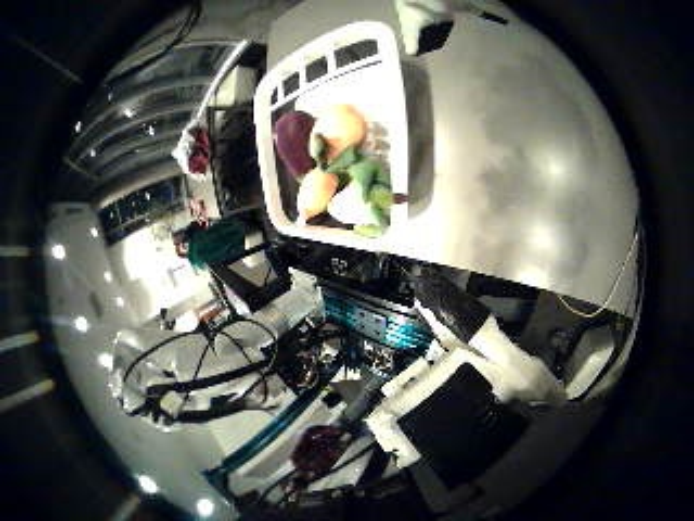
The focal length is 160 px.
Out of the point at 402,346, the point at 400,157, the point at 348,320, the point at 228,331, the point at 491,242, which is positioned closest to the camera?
the point at 400,157

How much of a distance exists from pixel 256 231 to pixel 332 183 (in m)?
1.958

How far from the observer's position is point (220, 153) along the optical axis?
6.624ft

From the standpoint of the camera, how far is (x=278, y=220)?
379 mm

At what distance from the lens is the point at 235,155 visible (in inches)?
68.25

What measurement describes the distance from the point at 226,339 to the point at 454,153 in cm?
59.8

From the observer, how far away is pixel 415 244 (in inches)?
12.84

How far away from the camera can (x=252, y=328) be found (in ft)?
1.167

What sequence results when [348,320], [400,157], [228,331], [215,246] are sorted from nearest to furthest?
[400,157] → [228,331] → [348,320] → [215,246]

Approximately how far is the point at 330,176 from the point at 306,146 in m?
0.073

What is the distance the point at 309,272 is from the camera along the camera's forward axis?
0.489 metres

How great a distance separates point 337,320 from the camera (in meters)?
0.502

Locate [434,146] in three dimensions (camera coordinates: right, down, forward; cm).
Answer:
(15.9, -19.3, 22.8)

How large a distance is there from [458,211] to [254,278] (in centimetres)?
309.1

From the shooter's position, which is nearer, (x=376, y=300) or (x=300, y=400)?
(x=376, y=300)

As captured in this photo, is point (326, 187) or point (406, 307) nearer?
point (326, 187)

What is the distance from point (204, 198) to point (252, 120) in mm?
1000

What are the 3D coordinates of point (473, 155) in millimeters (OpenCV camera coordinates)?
(216, -169, 195)

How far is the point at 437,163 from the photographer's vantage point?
239 mm

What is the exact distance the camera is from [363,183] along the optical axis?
0.189 m

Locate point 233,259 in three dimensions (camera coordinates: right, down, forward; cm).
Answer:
(-88.1, 2.0, 114.6)

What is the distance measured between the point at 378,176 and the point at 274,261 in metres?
1.443
